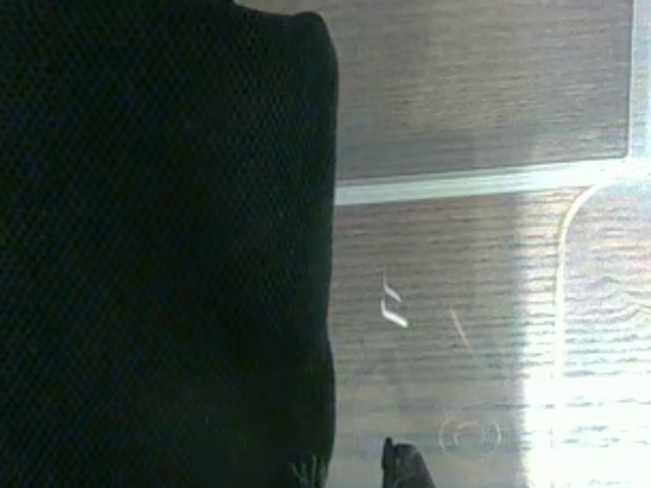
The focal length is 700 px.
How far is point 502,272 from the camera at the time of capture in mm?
140

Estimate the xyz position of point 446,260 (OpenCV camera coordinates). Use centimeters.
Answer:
(2.4, 0.3, 14.0)

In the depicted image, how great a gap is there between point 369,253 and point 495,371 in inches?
1.47

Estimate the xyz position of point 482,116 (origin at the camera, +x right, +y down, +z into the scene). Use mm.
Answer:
(30, -24, 131)

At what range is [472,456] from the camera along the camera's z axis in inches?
5.98

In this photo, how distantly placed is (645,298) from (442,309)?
1.62 inches

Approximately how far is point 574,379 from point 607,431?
15 mm

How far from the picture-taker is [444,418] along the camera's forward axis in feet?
0.490

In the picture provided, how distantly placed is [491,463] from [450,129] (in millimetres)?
74

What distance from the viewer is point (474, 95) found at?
5.12 inches

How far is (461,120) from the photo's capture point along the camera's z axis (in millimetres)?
132

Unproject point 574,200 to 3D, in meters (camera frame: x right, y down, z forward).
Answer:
(0.049, -0.009, 0.136)

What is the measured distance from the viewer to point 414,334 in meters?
0.144

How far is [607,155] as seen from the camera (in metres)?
0.133

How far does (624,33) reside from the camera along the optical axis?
12.7 cm

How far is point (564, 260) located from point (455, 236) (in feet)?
0.074

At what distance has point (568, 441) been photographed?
150 millimetres

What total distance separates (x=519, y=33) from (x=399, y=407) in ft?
0.260
